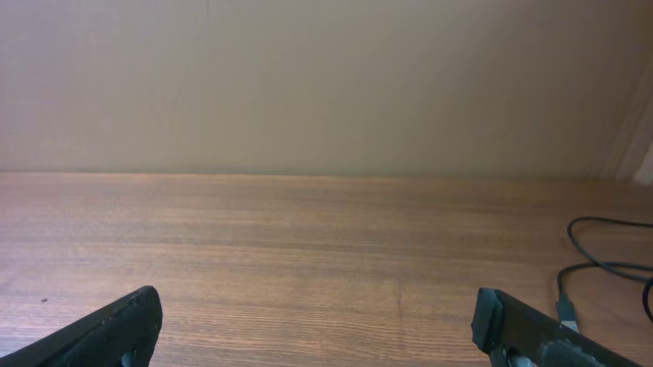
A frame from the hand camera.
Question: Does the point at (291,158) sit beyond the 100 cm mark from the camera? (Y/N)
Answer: N

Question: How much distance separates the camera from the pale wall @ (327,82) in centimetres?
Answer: 58.0 cm

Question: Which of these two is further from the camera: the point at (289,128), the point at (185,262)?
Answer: the point at (289,128)

